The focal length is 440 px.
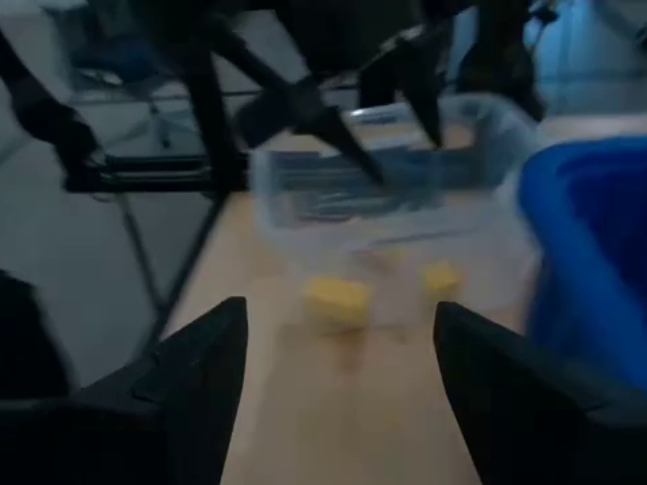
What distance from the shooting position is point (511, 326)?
42.1cm

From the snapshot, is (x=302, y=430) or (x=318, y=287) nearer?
(x=302, y=430)

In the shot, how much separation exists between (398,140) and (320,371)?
10.11 inches

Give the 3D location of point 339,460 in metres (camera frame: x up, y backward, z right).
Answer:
(-0.170, -0.341, 0.012)

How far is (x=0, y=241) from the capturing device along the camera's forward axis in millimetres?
1616

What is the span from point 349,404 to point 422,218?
169 millimetres

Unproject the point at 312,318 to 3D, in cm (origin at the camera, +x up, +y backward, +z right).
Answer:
(-7.8, -44.8, -1.3)

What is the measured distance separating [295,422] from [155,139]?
2025 mm

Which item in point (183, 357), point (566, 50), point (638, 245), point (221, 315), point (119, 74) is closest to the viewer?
point (183, 357)

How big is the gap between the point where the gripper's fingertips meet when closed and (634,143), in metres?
0.259

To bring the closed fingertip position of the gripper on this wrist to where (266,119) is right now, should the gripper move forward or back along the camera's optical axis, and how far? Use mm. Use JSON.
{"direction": "forward", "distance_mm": 170}

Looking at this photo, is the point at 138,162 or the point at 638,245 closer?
the point at 638,245

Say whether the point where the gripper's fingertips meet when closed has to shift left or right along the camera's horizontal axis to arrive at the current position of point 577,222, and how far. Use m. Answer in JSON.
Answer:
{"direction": "right", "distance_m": 0.127}

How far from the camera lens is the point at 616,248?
0.324 meters

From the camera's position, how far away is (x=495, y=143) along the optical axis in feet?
1.546

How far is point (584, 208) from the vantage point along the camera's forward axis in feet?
0.949

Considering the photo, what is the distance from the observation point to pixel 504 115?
434 mm

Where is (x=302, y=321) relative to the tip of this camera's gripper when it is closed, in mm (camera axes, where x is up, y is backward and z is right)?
(-62, -336, -27)

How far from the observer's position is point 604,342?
0.593 feet

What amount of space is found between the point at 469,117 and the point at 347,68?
23.4 centimetres

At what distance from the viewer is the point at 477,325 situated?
91 millimetres

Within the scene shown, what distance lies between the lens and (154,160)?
27.25 inches

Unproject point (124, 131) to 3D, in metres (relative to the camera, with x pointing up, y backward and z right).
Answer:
(0.570, -2.181, -1.021)

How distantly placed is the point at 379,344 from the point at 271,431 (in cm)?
12.7

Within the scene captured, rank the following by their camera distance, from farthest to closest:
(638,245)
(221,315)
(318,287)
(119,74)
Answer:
1. (119,74)
2. (318,287)
3. (638,245)
4. (221,315)

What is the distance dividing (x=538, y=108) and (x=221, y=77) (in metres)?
0.374

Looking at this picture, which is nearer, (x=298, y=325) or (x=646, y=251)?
(x=646, y=251)
